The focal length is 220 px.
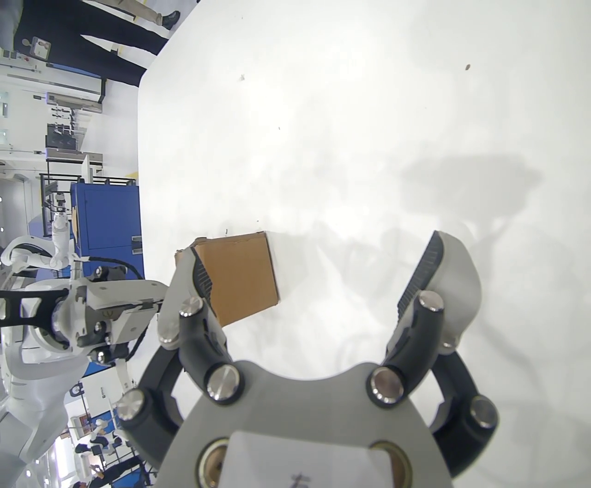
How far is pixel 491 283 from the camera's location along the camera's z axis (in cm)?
13.5

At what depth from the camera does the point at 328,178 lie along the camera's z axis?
206mm

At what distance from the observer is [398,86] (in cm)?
16.3

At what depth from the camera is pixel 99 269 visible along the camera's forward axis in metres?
0.186

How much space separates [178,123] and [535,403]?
1.910 feet

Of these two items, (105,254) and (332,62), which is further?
(105,254)

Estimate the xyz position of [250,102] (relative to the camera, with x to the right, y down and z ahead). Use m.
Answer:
(-0.068, -0.161, 0.273)

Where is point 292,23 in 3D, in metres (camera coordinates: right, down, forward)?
(-0.014, -0.217, 0.223)

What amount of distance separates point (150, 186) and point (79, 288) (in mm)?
458

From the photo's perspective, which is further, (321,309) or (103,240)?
(103,240)

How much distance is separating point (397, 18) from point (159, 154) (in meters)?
0.531

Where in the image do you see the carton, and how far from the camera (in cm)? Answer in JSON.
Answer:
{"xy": [237, 271], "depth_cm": 22.3}

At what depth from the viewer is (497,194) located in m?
0.131

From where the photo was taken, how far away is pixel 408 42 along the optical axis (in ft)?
0.513

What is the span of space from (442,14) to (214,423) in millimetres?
241

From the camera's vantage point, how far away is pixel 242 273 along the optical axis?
22.7 centimetres

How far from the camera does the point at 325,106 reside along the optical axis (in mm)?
204

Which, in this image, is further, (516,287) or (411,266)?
(411,266)
